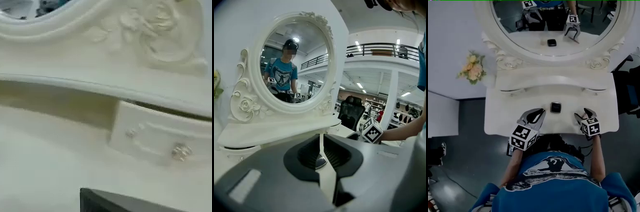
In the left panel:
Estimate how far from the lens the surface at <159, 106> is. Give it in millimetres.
190 mm.
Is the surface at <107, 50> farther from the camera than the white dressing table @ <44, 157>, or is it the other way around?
The surface at <107, 50>.
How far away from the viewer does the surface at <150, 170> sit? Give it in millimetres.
203 mm.
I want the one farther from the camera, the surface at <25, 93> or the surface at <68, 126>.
The surface at <25, 93>.
